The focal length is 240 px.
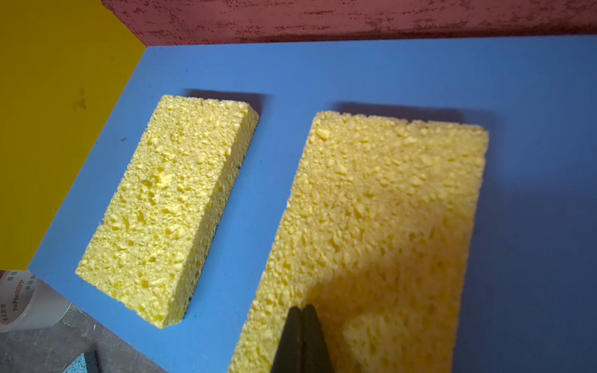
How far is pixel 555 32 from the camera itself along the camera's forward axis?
0.750 ft

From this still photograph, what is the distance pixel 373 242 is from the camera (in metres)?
0.10

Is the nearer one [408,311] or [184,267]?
[408,311]

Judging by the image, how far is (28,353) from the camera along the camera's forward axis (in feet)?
1.12

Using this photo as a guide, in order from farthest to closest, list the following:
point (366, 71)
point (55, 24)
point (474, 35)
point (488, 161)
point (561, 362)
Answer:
point (474, 35), point (55, 24), point (366, 71), point (488, 161), point (561, 362)

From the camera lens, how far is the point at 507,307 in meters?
0.09

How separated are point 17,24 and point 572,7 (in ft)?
1.39

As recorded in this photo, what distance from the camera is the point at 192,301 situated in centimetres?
13.1

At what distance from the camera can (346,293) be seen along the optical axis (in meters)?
0.10

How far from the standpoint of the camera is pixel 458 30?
0.26m

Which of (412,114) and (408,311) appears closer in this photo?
(408,311)

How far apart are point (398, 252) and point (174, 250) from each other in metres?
0.11

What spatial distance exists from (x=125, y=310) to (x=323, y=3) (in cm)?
32.2

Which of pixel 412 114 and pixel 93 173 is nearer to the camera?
pixel 412 114

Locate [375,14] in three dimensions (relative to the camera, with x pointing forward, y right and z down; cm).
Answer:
(26.6, 8.5, -17.9)

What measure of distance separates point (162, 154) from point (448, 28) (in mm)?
300

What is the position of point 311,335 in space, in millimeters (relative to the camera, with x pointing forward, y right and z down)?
(77, 4, 44)

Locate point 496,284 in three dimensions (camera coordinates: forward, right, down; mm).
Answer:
(94, 76, 35)

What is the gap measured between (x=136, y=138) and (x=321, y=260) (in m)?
0.18

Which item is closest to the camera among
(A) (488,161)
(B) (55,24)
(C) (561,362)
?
(C) (561,362)

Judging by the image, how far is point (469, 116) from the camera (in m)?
0.12

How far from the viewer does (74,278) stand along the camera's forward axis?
16.5cm

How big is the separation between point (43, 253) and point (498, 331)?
28.1cm
